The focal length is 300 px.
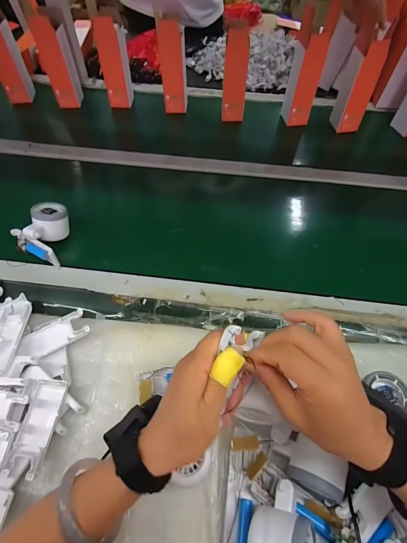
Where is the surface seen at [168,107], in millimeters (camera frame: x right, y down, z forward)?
(-96, -447, 810)

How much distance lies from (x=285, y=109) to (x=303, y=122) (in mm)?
61

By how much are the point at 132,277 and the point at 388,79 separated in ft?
2.819

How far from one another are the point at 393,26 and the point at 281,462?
1.025 meters

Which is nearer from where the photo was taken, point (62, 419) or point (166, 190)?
point (62, 419)

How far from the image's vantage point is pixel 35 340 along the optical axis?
0.428 meters

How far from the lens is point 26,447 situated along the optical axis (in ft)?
1.153

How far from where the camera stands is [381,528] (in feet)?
1.026

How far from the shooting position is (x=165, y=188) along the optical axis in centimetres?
134.6

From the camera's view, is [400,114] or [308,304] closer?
[308,304]

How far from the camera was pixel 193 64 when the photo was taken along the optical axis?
0.966m

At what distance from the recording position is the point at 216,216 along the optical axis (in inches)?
54.92

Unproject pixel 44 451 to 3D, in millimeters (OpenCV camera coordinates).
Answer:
(-184, 208, 344)

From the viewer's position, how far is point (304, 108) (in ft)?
2.498

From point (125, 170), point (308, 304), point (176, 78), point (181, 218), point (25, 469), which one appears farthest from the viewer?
point (181, 218)

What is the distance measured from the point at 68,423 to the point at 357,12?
93.2cm

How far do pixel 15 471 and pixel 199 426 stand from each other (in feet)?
0.830

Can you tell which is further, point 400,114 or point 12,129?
point 12,129

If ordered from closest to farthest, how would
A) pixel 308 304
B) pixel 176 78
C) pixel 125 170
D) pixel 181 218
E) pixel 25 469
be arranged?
pixel 25 469
pixel 308 304
pixel 176 78
pixel 125 170
pixel 181 218

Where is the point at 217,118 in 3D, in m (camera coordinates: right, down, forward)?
(0.038, -0.424, 0.824)

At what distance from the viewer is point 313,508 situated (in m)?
0.331

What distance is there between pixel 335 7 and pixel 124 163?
73.6cm

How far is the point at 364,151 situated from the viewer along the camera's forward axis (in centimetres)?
94.4
